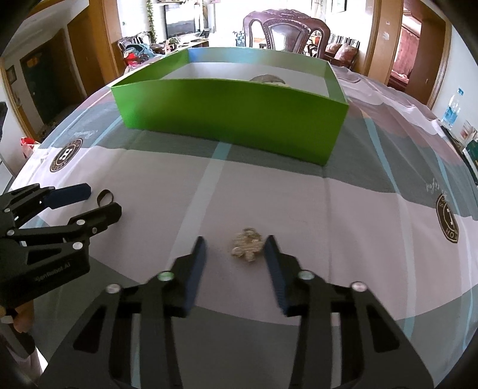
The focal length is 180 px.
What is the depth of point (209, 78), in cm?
13.8
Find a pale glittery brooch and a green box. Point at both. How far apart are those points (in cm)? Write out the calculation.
Pale glittery brooch: pixel (248, 242), depth ≈ 12.7 cm
Green box: pixel (186, 92), depth ≈ 15.5 cm
Gap in the image plane ≈ 14.4 cm
Depth gap = 15.5 - 12.7 = 2.8 cm
Straight-line distance = √(gap in the image plane² + depth gap²) = √(14.4² + 2.8²) = 14.7 cm
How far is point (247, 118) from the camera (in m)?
0.160
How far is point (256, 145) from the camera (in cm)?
18.5
